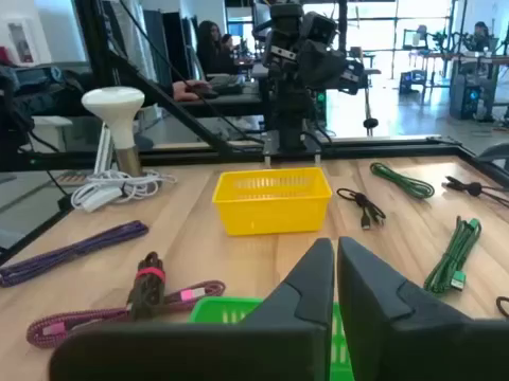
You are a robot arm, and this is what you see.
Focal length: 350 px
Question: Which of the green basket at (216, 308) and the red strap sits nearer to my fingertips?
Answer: green basket

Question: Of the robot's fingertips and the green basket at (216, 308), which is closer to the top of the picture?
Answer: the robot's fingertips

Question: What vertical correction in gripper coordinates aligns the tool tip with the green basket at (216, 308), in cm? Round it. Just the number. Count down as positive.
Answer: 12

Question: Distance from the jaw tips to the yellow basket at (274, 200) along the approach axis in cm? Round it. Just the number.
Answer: 30

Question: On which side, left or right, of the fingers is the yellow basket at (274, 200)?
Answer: left

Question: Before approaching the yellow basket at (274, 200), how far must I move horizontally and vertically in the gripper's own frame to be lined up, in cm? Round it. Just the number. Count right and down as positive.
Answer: -5, 10

